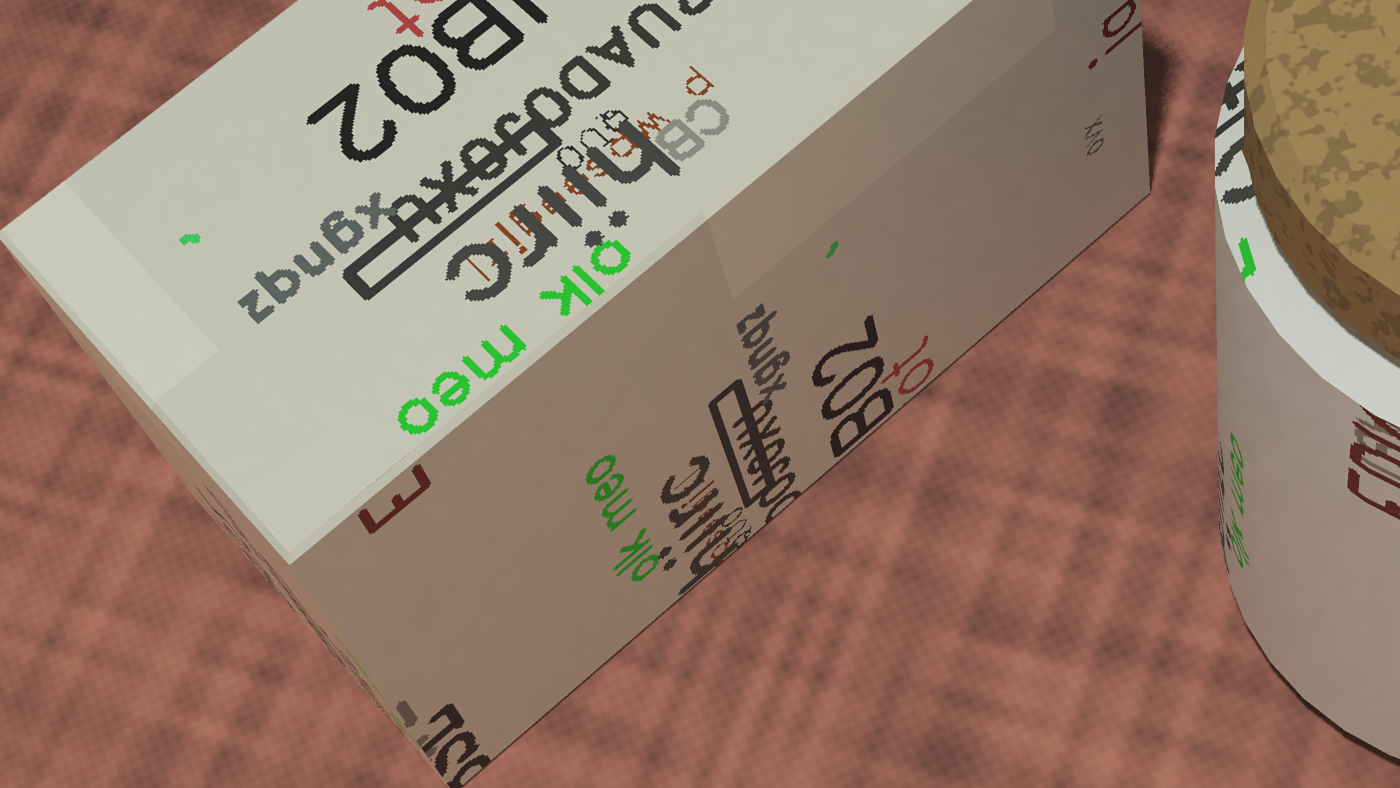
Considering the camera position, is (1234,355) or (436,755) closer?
(1234,355)

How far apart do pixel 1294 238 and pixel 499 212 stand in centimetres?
9.3

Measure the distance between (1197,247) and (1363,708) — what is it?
7.7 centimetres

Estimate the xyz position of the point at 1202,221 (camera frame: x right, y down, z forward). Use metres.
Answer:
(0.069, -0.024, 0.367)

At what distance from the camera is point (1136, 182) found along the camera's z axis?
0.36m

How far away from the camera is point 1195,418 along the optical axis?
0.35m

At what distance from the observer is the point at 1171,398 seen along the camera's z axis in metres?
0.35

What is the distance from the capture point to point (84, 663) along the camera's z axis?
0.36m

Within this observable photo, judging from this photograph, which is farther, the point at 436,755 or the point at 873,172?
the point at 436,755

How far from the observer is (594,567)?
0.33 m

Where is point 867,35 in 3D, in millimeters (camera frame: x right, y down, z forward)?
(19, -41, 304)

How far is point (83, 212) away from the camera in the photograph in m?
0.31

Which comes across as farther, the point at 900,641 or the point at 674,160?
the point at 900,641

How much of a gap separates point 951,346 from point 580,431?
7.0 centimetres

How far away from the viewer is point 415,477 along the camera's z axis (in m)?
0.29

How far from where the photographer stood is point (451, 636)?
318 millimetres

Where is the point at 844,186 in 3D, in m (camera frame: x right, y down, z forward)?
(0.017, -0.024, 0.312)

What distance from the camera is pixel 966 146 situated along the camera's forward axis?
0.33m

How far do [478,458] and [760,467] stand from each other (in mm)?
57

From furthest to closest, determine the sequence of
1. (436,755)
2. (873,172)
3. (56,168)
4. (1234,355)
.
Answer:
(56,168) → (436,755) → (873,172) → (1234,355)

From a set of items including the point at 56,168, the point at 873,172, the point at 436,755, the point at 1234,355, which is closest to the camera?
the point at 1234,355

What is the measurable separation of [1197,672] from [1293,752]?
1.6 centimetres
